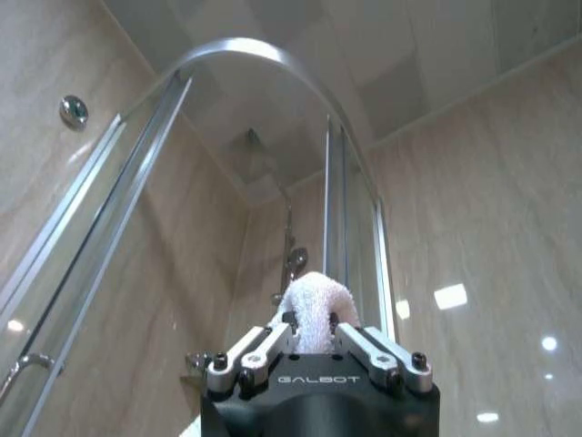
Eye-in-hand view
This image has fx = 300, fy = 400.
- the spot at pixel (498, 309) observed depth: 0.84 m
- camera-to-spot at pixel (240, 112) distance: 1.43 m
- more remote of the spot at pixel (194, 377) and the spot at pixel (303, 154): The spot at pixel (303, 154)
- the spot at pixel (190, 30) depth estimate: 1.24 m
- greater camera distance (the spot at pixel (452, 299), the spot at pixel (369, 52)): The spot at pixel (369, 52)
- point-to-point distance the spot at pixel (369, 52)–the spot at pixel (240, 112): 0.63 m
